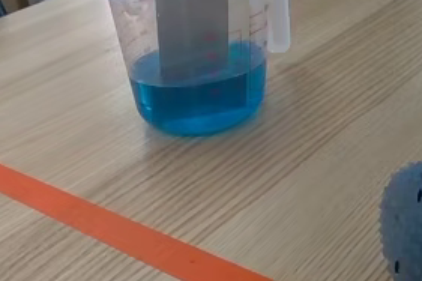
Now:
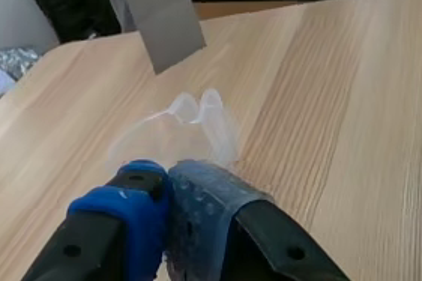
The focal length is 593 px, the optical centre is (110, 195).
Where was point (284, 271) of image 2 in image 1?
on the gripper
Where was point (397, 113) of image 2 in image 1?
out of view
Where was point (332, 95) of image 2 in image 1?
out of view
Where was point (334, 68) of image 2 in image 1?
out of view
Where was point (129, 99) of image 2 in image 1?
out of view
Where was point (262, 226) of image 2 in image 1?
on the gripper
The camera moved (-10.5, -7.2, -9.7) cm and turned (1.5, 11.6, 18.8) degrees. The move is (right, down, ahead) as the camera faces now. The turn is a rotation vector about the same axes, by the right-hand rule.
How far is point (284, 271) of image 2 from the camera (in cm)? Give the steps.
In image 1: it moves with the camera, so can't triangulate
Depth by eye ≈ 8.3 cm
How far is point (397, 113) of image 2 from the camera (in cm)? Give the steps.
In image 1: out of view, so can't triangulate
Depth by eye ≈ 49.9 cm
